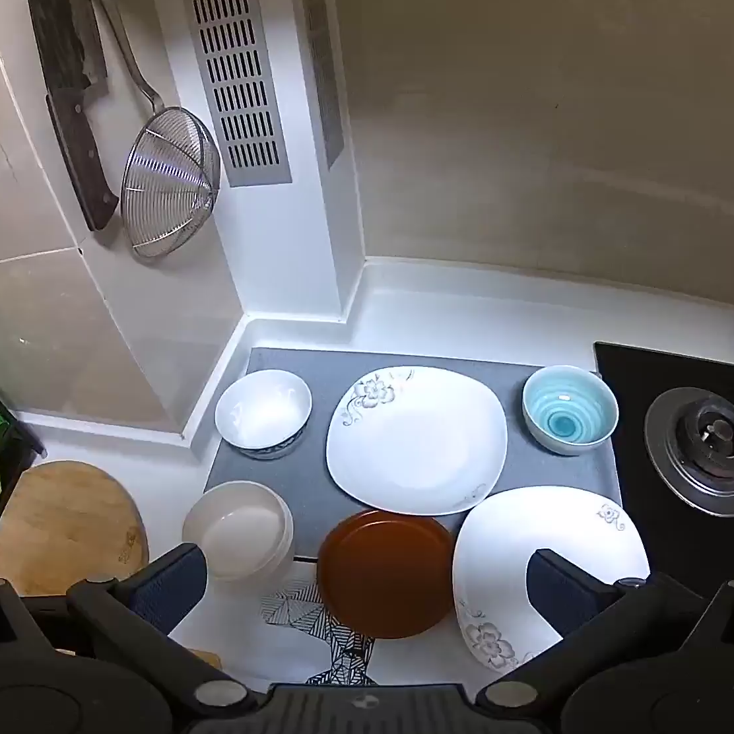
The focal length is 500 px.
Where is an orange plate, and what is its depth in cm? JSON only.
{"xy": [385, 568], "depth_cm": 50.6}
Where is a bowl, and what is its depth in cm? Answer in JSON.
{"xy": [264, 413], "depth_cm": 57.9}
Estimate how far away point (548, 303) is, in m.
0.72
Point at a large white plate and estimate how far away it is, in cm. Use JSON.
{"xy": [418, 440], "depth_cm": 59.2}
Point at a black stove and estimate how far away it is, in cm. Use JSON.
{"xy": [726, 497], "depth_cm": 50.1}
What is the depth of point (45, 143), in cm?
27.3
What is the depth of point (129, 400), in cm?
53.1
